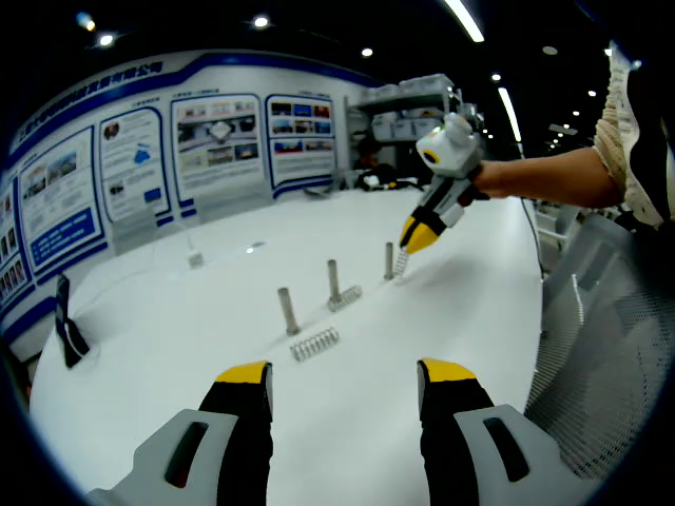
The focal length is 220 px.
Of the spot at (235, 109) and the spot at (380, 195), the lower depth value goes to the spot at (380, 195).
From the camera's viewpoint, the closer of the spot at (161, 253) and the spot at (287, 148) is the spot at (161, 253).
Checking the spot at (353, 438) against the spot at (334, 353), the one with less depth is the spot at (353, 438).
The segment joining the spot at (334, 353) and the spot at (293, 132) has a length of 2.539 metres.
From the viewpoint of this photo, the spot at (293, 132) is 2.184 metres away.
